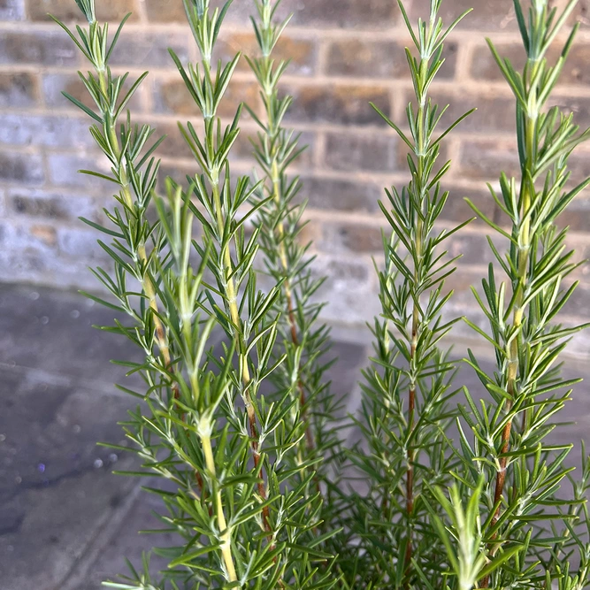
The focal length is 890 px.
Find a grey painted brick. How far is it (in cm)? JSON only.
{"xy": [52, 205], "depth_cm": 157.3}
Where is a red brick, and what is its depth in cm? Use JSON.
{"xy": [338, 103], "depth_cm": 131.4}
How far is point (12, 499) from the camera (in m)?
1.144
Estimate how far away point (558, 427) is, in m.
1.205
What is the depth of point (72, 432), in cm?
125.2
